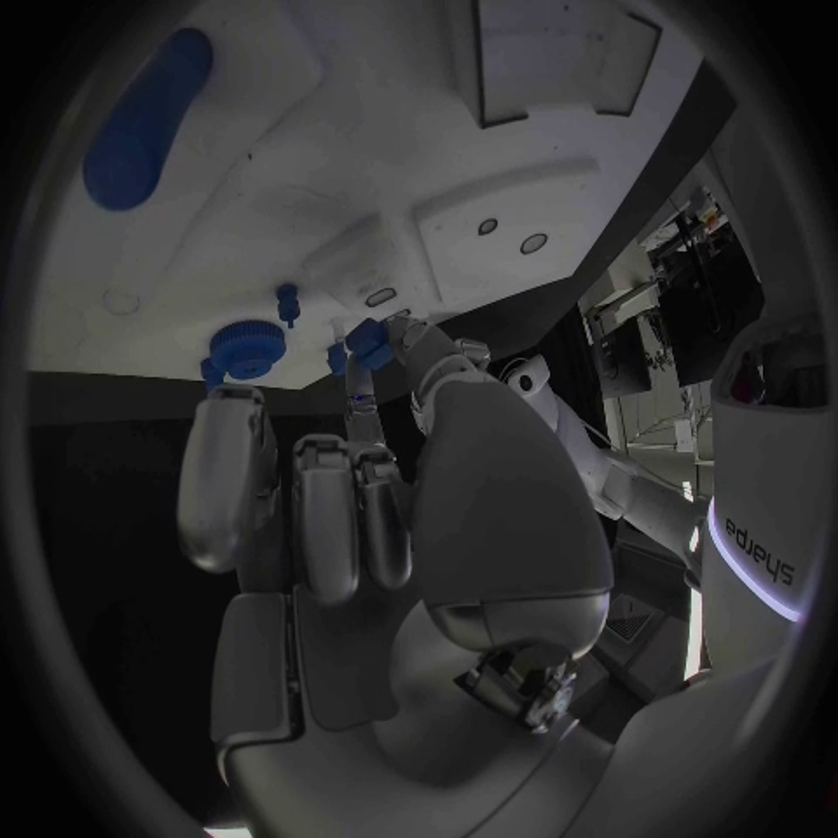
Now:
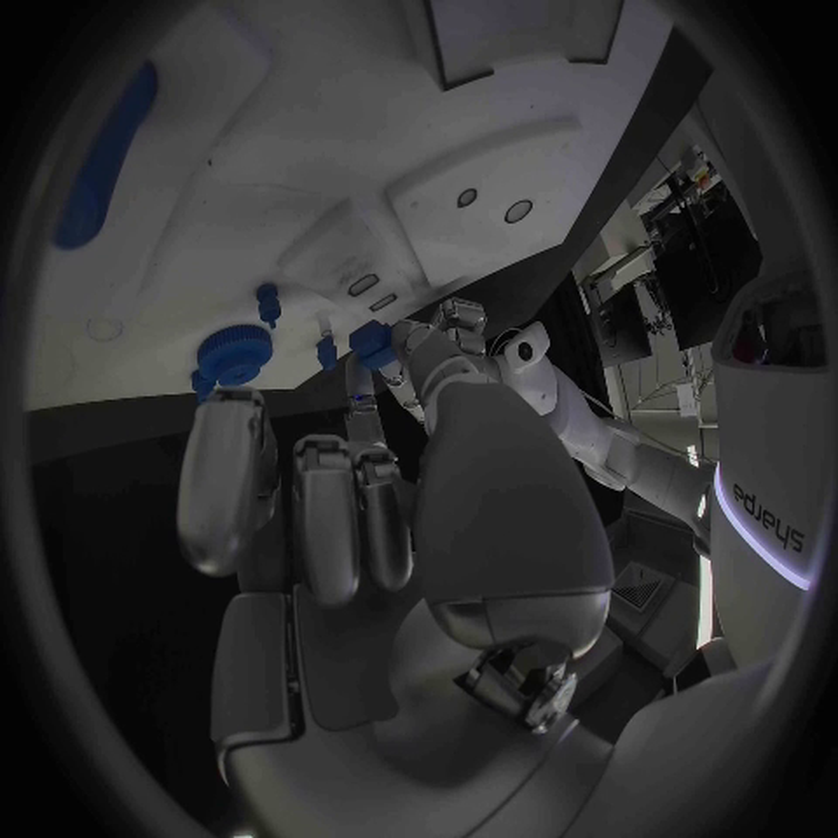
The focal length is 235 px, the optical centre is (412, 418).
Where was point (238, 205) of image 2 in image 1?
[272, 203]
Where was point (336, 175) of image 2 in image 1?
[368, 190]
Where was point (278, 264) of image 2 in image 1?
[302, 266]
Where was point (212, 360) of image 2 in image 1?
[225, 351]
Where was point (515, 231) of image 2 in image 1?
[529, 261]
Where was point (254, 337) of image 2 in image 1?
[269, 334]
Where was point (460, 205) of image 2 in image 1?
[480, 233]
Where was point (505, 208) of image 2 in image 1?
[521, 240]
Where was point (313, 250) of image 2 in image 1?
[338, 258]
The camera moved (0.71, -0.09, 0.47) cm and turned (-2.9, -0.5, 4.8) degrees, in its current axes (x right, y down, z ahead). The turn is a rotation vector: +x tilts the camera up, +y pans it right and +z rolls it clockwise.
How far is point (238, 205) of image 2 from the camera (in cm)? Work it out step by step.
In image 1: (272, 203)
Lens distortion: too large to triangulate
Depth by eye ≈ 6.7 cm
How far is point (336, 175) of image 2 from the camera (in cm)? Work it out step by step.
In image 1: (368, 190)
Lens distortion: too large to triangulate
Depth by eye ≈ 8.0 cm
